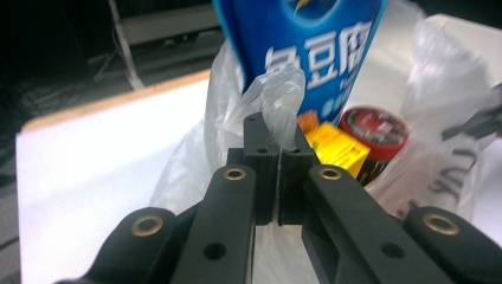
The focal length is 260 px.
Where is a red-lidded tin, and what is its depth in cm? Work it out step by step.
Position in the image: (369, 123)
Edge pixels: (366, 107), (386, 165)
Apparent size = √((386 − 366)² + (165 − 107)²) = 61 px
True size ≈ 6.4 cm
Depth = focal length × true size ÷ apparent size = 260 × 6.4 ÷ 61 = 27.3 cm
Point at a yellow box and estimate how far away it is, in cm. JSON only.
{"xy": [340, 150], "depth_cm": 17.6}
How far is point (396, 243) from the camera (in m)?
0.052
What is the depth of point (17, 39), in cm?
135.6
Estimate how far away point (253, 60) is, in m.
0.164
